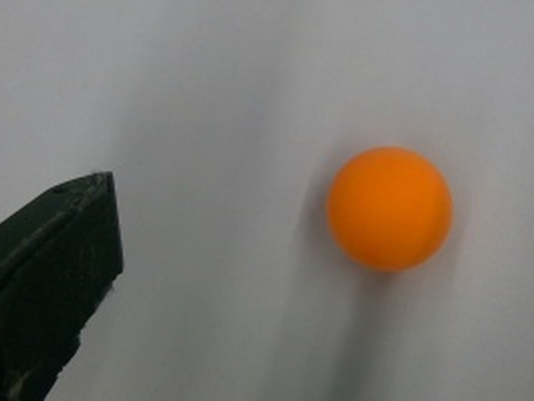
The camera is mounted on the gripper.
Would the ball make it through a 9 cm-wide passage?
Yes
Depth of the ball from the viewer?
Approx. 13.1 cm
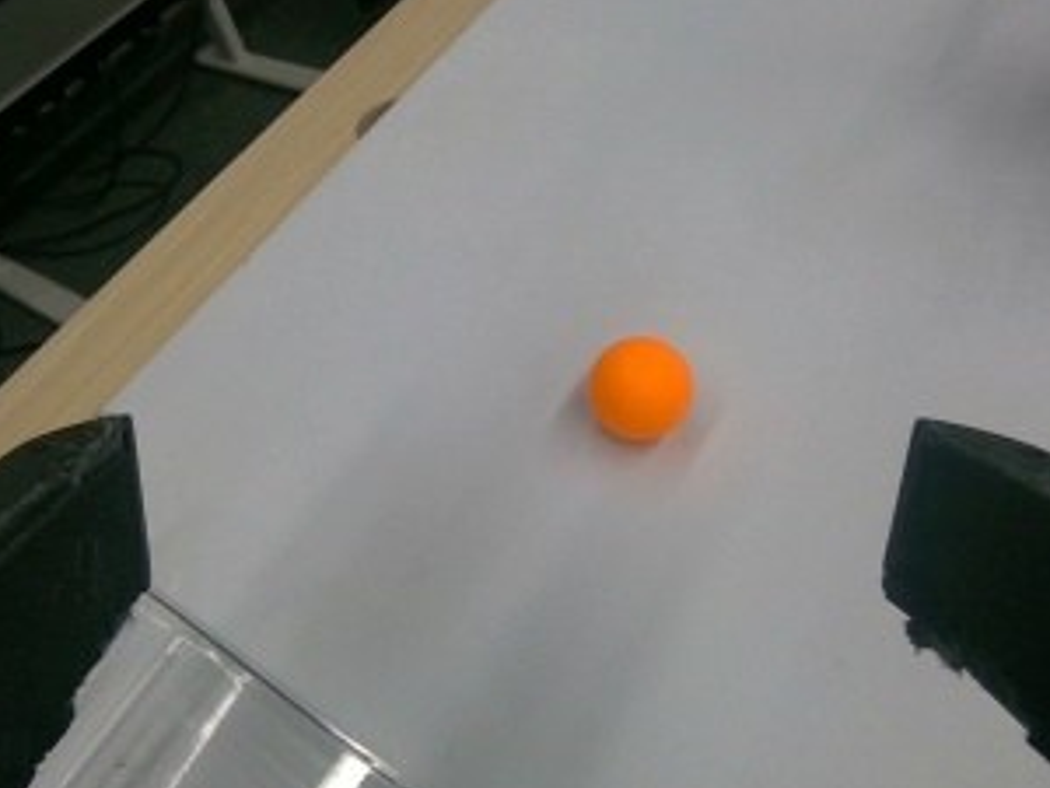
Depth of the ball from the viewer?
Approx. 28.4 cm
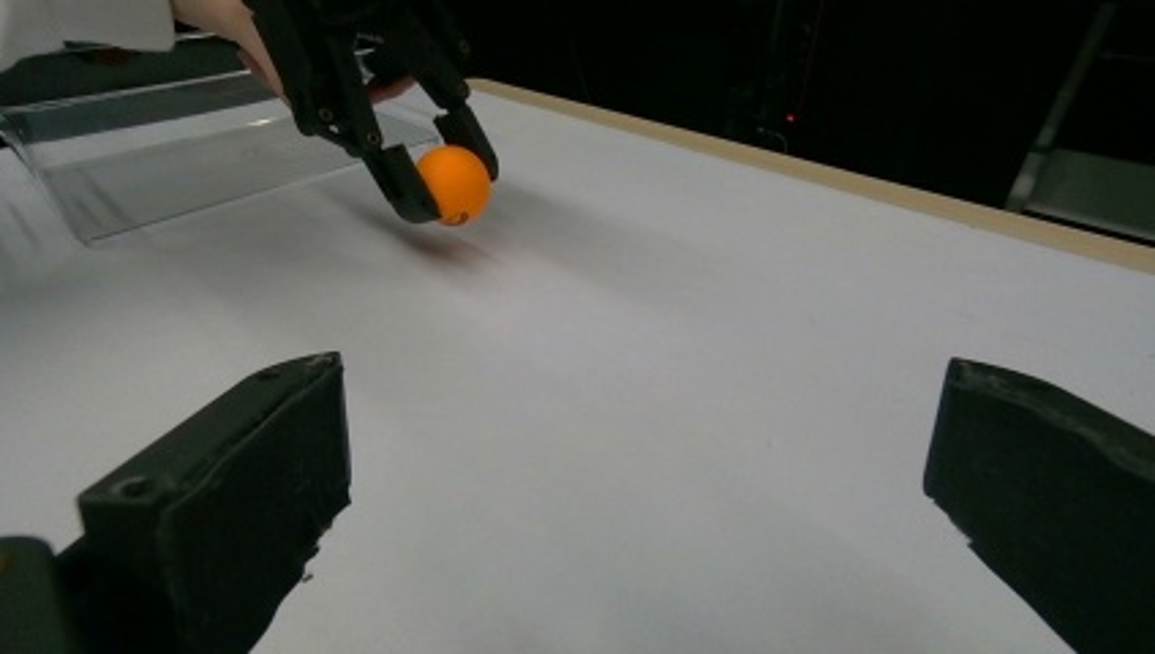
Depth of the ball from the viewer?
Approx. 28.9 cm
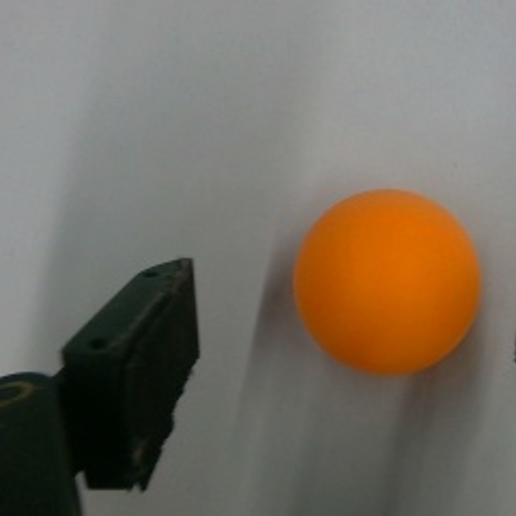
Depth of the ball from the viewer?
Approx. 9.2 cm
